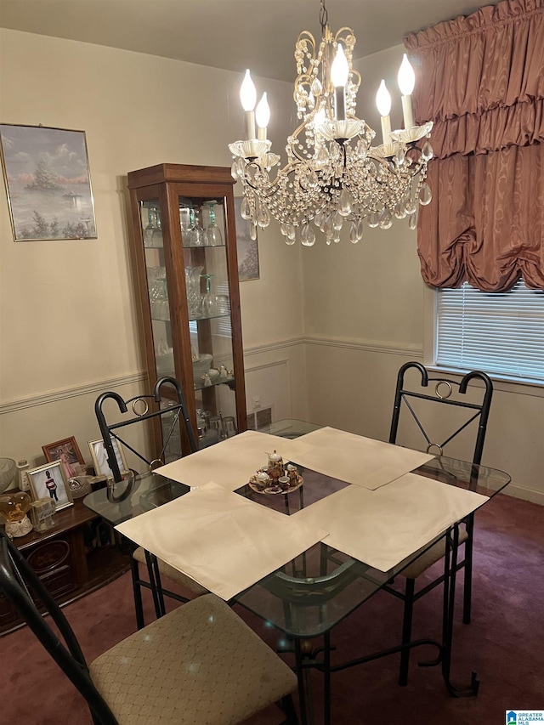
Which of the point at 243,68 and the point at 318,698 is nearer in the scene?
the point at 318,698

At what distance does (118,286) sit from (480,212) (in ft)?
6.60

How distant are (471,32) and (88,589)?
3.30m

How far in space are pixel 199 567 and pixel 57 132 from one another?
225 centimetres

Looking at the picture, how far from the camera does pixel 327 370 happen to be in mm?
3914

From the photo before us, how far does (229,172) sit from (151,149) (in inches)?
20.8

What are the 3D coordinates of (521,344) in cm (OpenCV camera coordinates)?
(140, -10, 289)

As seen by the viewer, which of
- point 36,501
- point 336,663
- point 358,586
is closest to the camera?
point 358,586

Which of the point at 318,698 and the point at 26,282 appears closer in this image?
the point at 318,698

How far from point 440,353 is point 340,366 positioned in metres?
0.80

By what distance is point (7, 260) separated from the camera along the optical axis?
2.48 m

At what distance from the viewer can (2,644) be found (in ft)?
7.02

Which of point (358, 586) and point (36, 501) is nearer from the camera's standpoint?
point (358, 586)

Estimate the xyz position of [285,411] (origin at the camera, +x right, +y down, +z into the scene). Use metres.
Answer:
(0.10, 0.38, 3.96)

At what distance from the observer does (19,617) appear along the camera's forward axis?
2.23m

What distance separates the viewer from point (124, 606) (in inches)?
91.7

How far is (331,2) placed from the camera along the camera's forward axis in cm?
236

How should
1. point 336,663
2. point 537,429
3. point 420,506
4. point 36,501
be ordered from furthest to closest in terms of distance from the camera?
point 537,429 → point 36,501 → point 336,663 → point 420,506

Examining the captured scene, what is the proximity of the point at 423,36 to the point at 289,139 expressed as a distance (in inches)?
65.9

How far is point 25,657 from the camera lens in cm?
207

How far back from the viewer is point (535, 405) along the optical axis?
2.84 m

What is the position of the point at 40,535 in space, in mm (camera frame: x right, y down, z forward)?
(-1028, 770, 2289)

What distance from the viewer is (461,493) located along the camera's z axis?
5.38 ft
